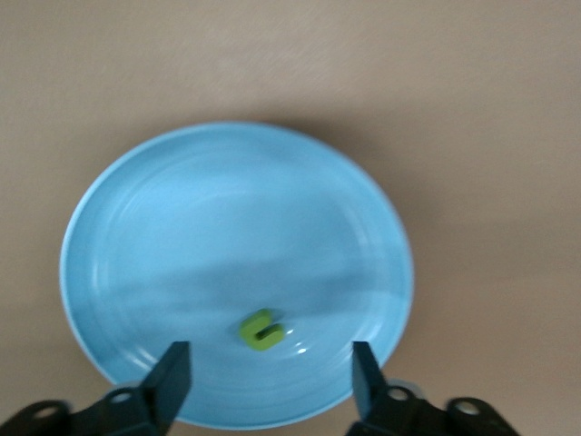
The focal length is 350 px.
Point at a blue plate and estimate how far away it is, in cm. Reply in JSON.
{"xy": [236, 263], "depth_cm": 21.5}
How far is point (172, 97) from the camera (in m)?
0.187
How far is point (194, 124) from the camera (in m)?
0.194
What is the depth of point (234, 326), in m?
0.229
